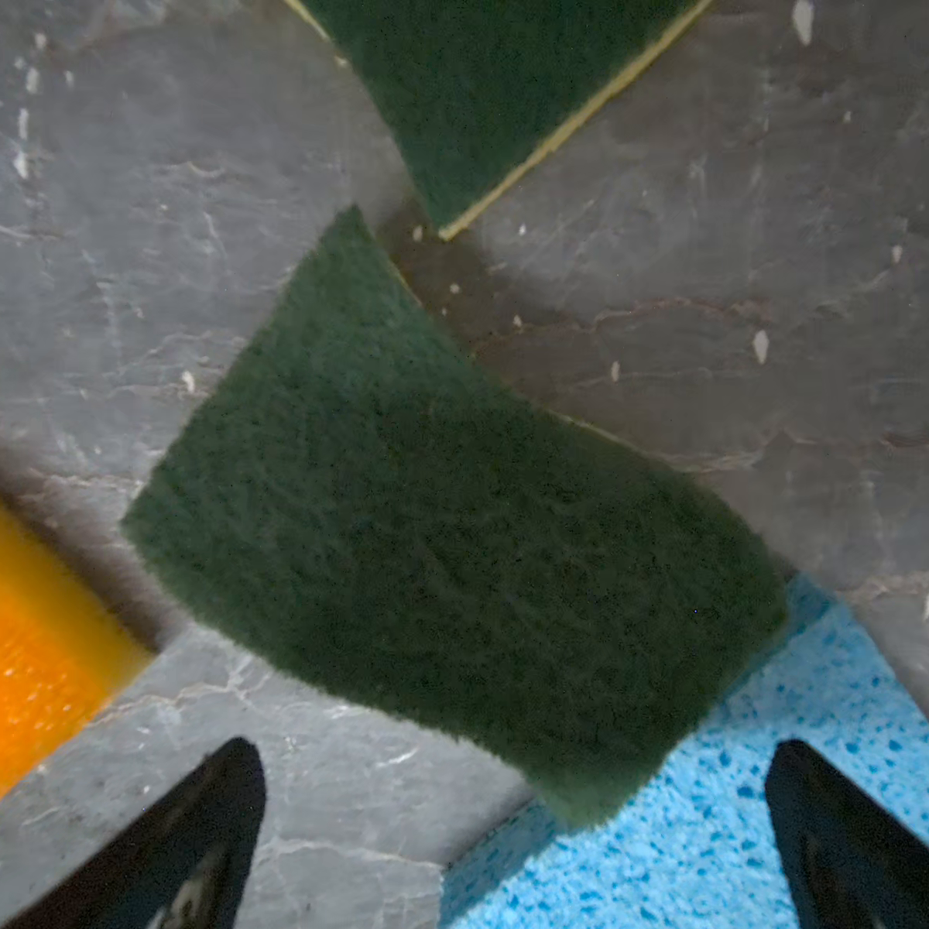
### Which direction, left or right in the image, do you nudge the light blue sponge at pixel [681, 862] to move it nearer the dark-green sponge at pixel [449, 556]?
left

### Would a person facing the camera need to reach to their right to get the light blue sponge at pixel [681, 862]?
no

